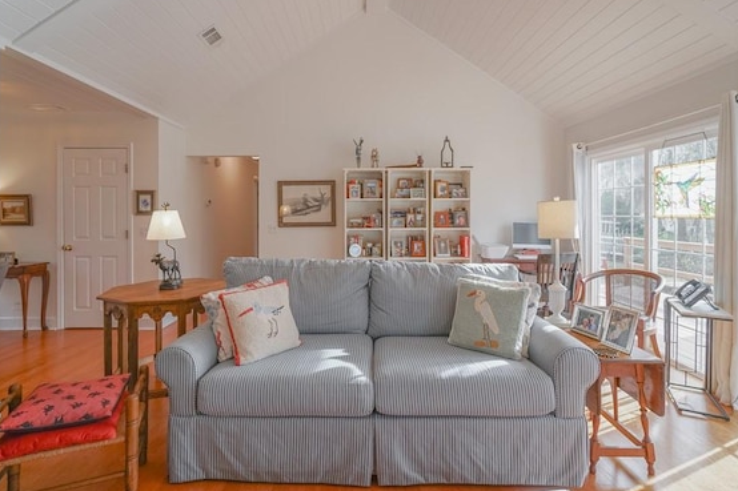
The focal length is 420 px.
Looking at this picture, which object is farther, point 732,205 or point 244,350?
point 732,205

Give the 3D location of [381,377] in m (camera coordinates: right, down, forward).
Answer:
(0.06, 0.59, 1.87)

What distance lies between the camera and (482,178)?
4.98 meters

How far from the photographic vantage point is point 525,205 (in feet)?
16.3

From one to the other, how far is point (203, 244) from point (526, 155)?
4148 mm

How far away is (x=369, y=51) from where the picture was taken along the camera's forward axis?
4.94 metres

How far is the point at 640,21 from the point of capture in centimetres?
290

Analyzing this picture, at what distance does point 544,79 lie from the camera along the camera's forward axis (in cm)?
429

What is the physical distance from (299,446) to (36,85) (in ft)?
12.7

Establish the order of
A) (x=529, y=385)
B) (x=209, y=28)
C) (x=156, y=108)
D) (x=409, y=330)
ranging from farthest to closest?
(x=156, y=108) > (x=209, y=28) > (x=409, y=330) > (x=529, y=385)

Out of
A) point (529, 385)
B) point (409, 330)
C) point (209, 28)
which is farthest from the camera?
point (209, 28)

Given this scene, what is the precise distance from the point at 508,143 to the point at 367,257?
2168 mm

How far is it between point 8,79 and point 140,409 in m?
3.30

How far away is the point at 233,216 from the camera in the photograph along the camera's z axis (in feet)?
21.0

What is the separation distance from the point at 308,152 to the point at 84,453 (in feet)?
11.9

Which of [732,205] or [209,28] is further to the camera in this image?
[209,28]

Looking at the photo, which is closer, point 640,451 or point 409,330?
point 640,451

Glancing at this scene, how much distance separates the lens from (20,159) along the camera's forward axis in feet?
15.3

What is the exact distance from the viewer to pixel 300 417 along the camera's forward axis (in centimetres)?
187

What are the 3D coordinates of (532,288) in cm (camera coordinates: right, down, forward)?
(88, 23, 222)

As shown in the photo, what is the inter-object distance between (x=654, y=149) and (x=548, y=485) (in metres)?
2.99

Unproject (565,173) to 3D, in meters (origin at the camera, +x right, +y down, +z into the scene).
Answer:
(2.35, -0.86, 4.92)

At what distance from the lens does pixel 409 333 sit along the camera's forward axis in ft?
8.16
